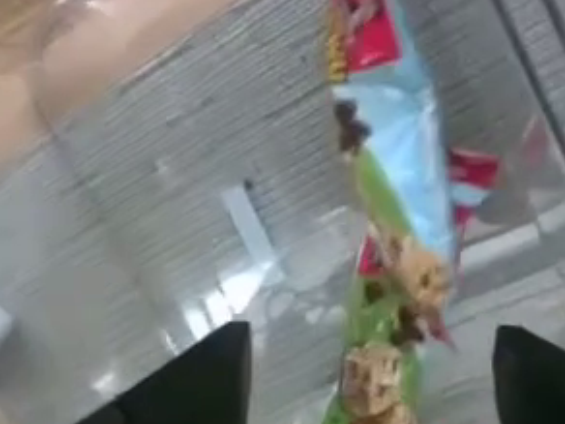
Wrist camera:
Question: When you look at this picture and think about how far things are from the camera, which would you say is nearer, point (364, 8) or point (254, 188)?
Answer: point (364, 8)

Question: Please give distance of point (364, 8) from point (254, 188). [cm] Number only.
Answer: 7.4

Question: Please report the distance between the lens and point (376, 318). [cm] Number only.
Answer: 20.6

Question: How much distance lies between point (113, 179) and point (509, 401), point to point (cm)? Number only.
Answer: 18.4

